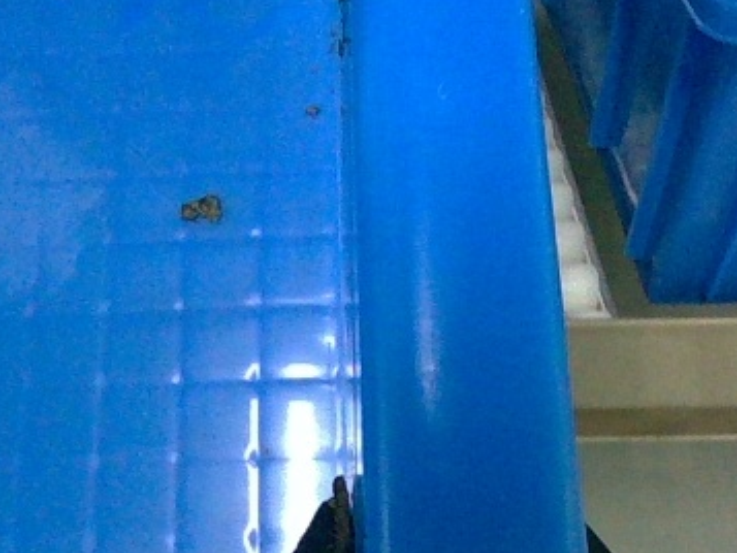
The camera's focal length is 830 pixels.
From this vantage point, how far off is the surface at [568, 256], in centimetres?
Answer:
approximately 47.4 centimetres
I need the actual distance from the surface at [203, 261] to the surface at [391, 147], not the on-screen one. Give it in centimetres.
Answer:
approximately 17.1 centimetres
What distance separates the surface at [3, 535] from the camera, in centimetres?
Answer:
approximately 20.8 centimetres
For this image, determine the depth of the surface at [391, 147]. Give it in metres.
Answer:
approximately 0.076 metres
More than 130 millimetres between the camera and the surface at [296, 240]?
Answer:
yep
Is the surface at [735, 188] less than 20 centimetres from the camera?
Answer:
nope
